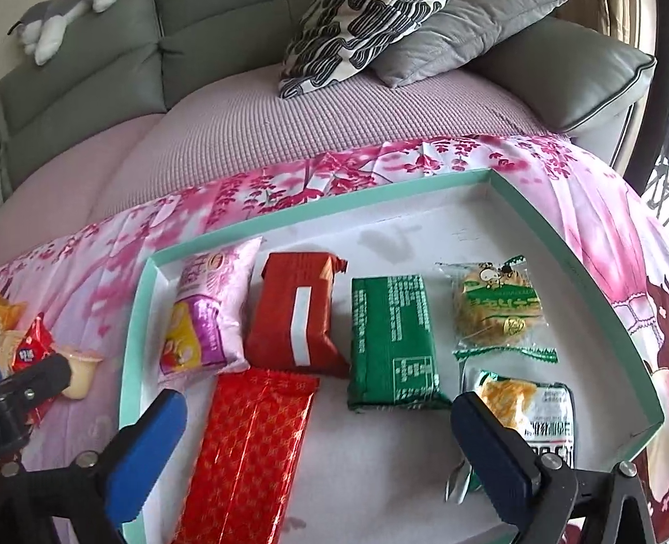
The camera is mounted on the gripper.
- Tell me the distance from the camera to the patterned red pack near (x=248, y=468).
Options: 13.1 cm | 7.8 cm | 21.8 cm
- 13.1 cm
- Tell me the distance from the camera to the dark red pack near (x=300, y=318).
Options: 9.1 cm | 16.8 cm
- 16.8 cm
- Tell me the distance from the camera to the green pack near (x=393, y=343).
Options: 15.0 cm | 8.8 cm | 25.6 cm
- 15.0 cm
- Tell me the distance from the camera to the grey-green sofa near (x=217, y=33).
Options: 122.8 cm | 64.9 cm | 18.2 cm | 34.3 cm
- 64.9 cm
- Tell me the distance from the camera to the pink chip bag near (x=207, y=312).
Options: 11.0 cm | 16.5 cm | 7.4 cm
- 16.5 cm
